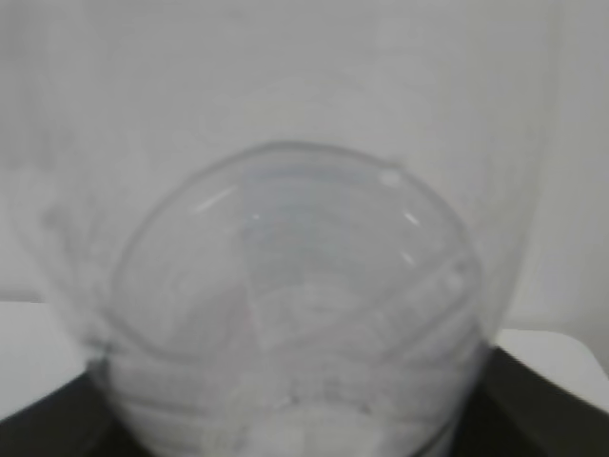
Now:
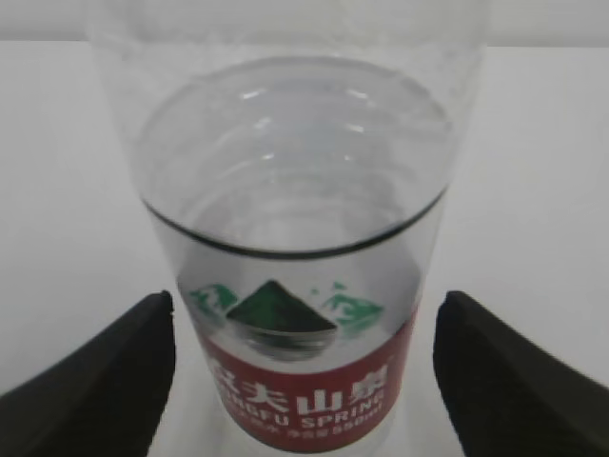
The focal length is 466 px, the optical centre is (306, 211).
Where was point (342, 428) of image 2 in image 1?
out of view
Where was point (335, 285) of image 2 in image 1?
out of view
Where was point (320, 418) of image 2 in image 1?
out of view
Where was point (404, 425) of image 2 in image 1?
out of view
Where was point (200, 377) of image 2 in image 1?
out of view
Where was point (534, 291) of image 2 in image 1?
out of view
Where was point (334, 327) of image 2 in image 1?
moved
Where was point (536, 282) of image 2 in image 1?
out of view
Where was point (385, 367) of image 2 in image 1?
out of view
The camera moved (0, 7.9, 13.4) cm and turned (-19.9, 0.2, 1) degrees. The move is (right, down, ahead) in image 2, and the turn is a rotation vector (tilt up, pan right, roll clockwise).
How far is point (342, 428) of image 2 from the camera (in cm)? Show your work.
Same point in image 1: out of view, so can't triangulate
Estimated depth: about 12.6 cm
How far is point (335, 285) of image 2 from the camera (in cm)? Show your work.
Same point in image 1: out of view, so can't triangulate
Estimated depth: about 8.1 cm
